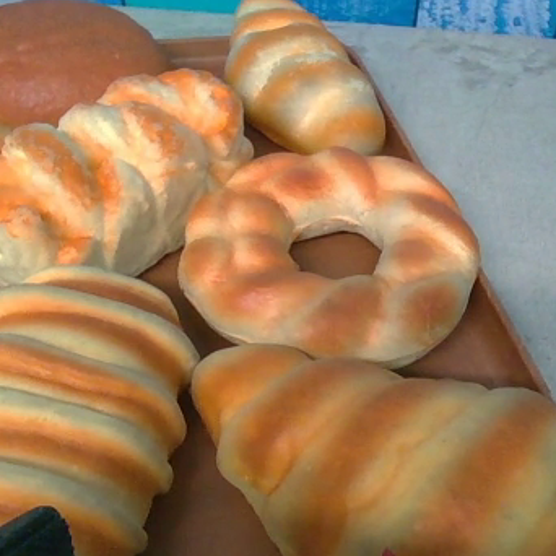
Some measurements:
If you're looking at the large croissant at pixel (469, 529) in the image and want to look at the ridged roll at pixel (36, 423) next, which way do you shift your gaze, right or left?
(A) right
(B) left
B
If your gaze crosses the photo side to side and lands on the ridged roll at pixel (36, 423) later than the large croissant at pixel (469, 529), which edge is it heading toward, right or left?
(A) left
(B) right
A
